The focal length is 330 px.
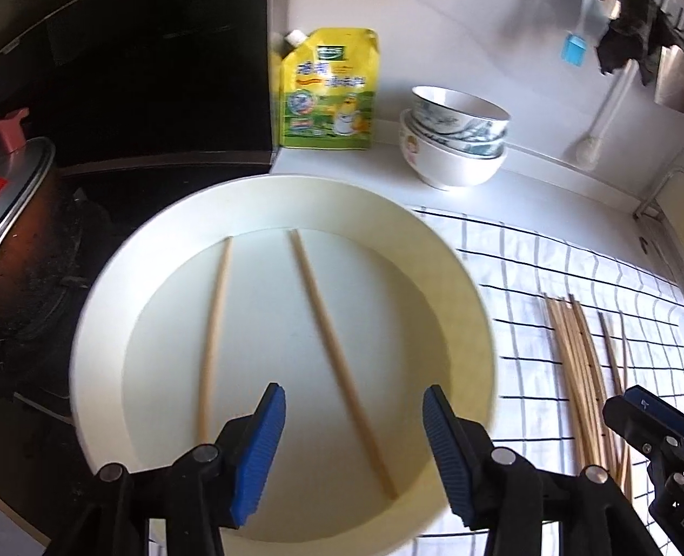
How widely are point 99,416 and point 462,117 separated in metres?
0.403

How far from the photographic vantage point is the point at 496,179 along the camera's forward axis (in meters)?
0.443

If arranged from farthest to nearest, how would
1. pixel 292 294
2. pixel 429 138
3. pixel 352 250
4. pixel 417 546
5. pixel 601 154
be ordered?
pixel 601 154
pixel 429 138
pixel 352 250
pixel 292 294
pixel 417 546

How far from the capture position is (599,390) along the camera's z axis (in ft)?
0.830

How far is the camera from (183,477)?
6.1 centimetres

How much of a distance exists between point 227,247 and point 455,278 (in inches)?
7.78

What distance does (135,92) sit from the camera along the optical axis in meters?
0.326

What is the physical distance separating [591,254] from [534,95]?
238mm

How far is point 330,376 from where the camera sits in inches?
9.08

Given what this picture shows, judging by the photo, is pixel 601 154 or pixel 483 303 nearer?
pixel 483 303

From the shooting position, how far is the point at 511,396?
250mm

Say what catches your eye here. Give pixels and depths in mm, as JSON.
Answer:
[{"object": "cream round basin", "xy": [100, 319], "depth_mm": 197}, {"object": "checked cloth", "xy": [534, 292], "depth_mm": 320}, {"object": "yellow refill pouch", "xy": [328, 92], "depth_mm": 391}]

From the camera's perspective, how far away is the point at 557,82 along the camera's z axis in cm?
33.5

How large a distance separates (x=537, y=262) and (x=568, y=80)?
28.5 centimetres

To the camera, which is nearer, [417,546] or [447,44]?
[417,546]

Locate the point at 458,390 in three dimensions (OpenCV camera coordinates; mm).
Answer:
(83, 80, 216)

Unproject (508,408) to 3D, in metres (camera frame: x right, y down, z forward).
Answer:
(0.144, 0.110, 0.243)

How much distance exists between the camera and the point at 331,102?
399 millimetres
